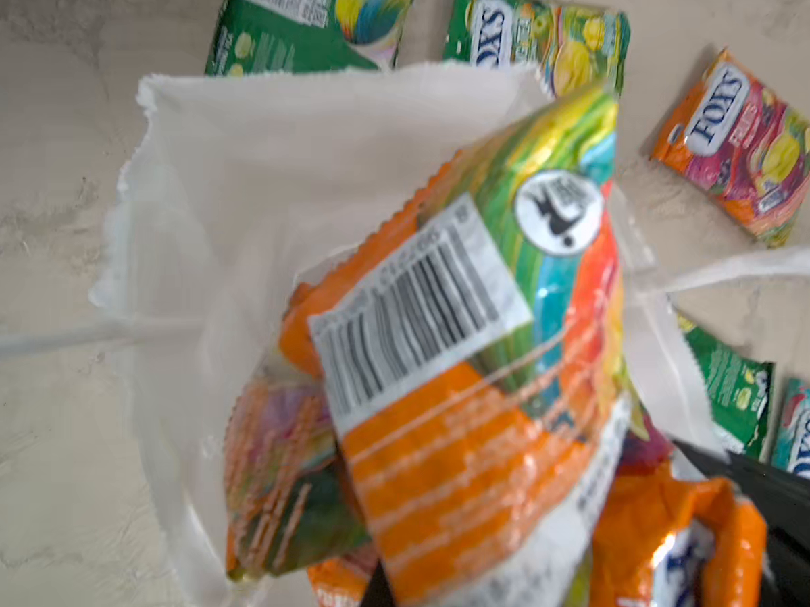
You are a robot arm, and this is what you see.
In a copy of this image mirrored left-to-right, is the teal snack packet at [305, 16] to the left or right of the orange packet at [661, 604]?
right
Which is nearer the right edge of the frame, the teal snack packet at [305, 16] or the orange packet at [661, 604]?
the orange packet
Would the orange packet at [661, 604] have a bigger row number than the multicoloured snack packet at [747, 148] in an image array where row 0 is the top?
yes
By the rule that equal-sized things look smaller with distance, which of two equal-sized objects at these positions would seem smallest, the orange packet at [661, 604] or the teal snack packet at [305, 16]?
the teal snack packet
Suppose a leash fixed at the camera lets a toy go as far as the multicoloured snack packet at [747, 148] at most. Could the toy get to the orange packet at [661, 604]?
yes
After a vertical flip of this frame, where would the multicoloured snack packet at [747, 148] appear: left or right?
right
